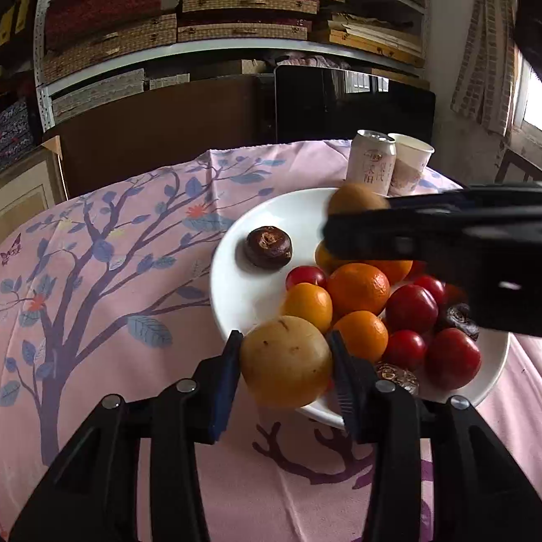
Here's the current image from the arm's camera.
which one closer to camera, the yellow fruit @ <284, 356> or the red tomato @ <453, 356>?
Answer: The yellow fruit, it seems.
Estimate the distance between the camera and the white bowl.
Answer: About 0.188 metres.
how wide would u say the yellow fruit @ <284, 356> is
Answer: 0.039 metres
